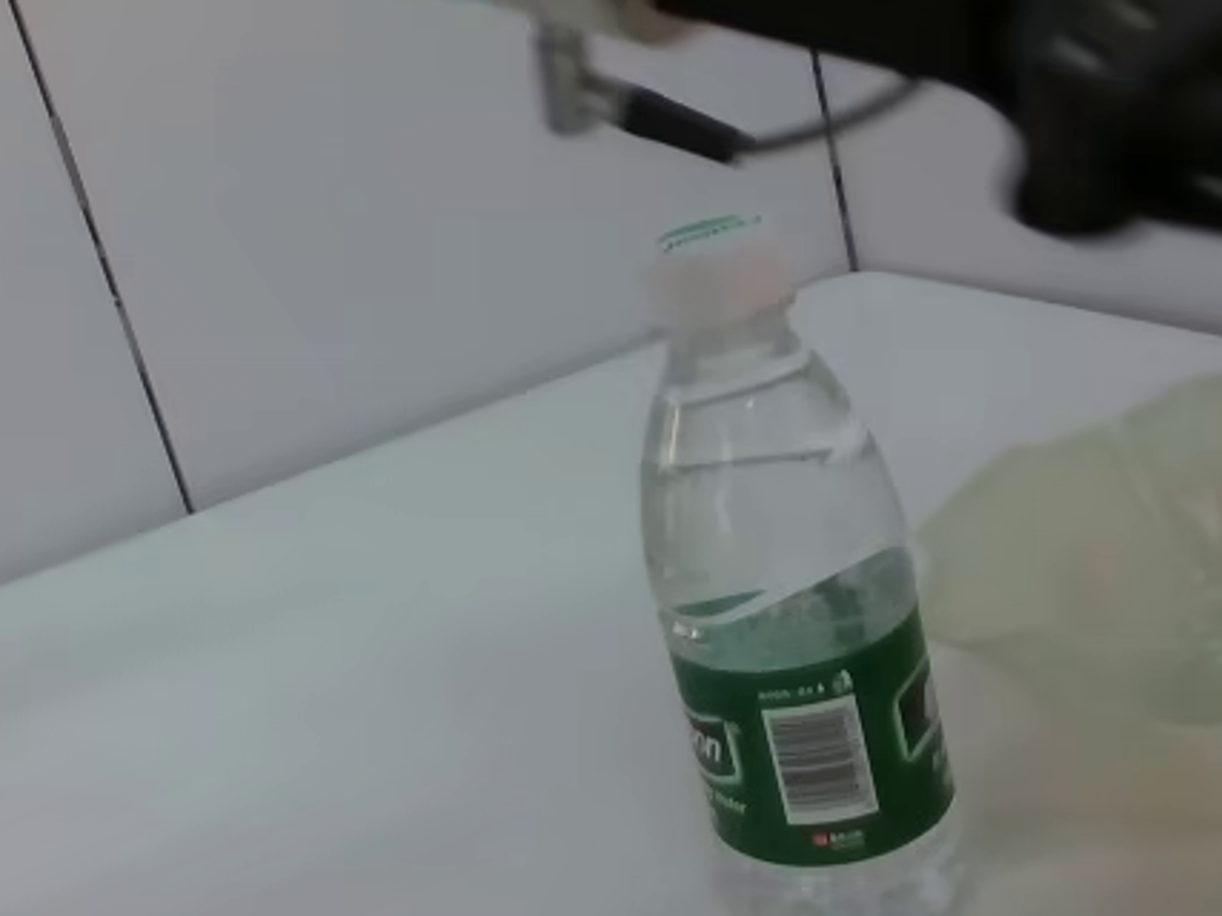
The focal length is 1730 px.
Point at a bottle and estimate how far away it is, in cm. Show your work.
Location: (774, 510)
Opposite edges: (663, 606), (911, 562)
Size in pixels = √((911 − 663)² + (606 − 562)²) = 252 px
Real size ≈ 5.7 cm
Distance = focal length × real size / size in pixels = 1730 × 5.7 / 252 = 39.1 cm
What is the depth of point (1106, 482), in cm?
53.9
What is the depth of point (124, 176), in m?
0.88
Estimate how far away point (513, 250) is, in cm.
94.3
